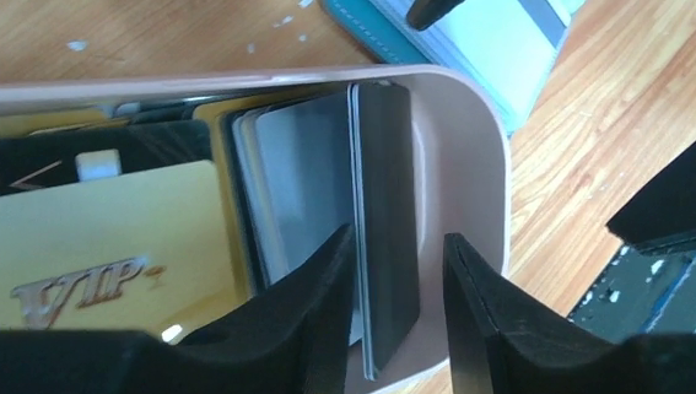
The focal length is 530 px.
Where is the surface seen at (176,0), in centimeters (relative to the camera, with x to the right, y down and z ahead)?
(-4.9, -5.7, 15.7)

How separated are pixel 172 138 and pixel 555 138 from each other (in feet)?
0.593

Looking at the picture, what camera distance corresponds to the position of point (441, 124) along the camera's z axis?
19.3 cm

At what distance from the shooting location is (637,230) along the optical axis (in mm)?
113

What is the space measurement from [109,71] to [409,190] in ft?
0.310

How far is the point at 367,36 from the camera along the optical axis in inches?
7.09

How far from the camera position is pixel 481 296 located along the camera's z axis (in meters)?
0.094

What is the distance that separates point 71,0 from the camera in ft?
0.476

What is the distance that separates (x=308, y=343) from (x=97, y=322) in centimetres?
8.9

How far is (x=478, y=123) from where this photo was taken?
175mm

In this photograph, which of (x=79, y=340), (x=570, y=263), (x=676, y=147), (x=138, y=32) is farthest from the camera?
(x=676, y=147)

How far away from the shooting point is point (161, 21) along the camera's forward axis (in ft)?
0.512

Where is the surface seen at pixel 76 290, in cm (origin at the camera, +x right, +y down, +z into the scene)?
(-6.6, 2.3, 13.9)

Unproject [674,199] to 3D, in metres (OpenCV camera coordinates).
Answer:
(0.071, 0.001, 0.109)

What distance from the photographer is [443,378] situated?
24.4 cm

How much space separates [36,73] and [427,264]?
0.468 feet

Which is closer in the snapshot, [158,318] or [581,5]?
[158,318]

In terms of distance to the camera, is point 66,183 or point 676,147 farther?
point 676,147

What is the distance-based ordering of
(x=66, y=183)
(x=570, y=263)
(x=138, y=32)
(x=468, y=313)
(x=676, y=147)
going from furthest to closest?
1. (x=676, y=147)
2. (x=570, y=263)
3. (x=138, y=32)
4. (x=66, y=183)
5. (x=468, y=313)

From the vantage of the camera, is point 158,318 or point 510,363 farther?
point 158,318

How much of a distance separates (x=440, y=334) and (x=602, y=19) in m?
0.176

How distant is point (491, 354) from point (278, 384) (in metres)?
0.027

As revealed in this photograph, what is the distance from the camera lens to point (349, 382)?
0.544ft
